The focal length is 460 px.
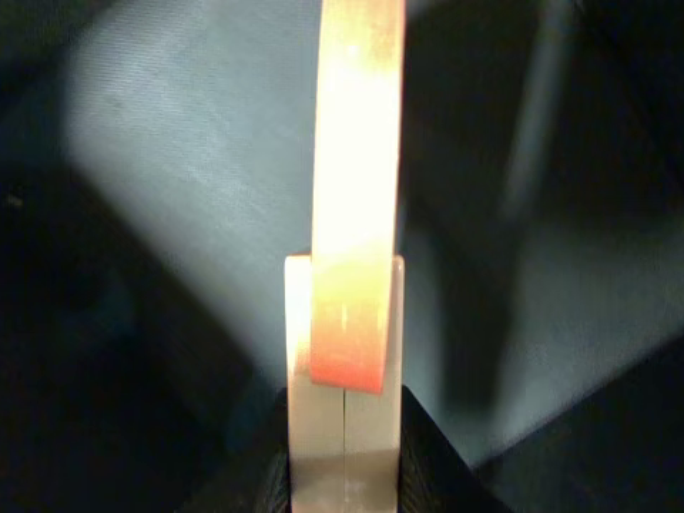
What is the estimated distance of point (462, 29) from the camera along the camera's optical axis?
0.134 m

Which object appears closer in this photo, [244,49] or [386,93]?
[386,93]

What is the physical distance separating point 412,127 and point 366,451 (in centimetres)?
9.9

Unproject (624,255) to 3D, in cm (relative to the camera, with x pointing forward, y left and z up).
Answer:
(15.4, -9.5, 0.0)

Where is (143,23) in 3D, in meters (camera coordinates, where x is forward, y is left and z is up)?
(0.131, 0.057, 0.067)

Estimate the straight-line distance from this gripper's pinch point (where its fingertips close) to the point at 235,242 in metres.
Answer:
0.073

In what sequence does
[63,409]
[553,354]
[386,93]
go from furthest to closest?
[553,354]
[63,409]
[386,93]

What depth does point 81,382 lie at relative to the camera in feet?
0.410

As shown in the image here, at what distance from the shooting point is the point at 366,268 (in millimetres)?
65

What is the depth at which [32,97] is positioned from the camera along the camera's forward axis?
131 millimetres

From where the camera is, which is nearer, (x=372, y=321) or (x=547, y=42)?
(x=372, y=321)

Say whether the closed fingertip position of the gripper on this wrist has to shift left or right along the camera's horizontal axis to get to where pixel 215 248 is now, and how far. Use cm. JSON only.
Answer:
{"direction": "left", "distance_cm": 4.0}

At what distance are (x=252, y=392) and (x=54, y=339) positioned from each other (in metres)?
0.064

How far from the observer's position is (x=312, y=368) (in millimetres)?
68

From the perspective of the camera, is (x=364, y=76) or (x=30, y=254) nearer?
(x=364, y=76)

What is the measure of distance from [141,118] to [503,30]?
110 millimetres

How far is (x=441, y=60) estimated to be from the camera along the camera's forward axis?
136 mm

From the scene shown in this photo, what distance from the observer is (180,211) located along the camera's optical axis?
0.144 metres

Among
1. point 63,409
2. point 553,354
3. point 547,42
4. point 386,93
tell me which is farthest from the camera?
point 553,354

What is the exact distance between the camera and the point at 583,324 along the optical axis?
16.1 centimetres

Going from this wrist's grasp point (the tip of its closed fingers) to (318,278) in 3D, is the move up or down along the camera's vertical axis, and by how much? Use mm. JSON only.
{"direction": "up", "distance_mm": 31}

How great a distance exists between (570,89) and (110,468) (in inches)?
6.52

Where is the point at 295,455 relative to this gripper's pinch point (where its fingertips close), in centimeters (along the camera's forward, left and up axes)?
(-2.2, 0.7, 0.3)

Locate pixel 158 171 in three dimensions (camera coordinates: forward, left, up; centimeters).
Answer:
(14.1, 5.6, 2.6)

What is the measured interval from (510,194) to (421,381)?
71 mm

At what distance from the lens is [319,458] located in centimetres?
7.3

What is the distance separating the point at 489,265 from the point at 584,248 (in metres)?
0.032
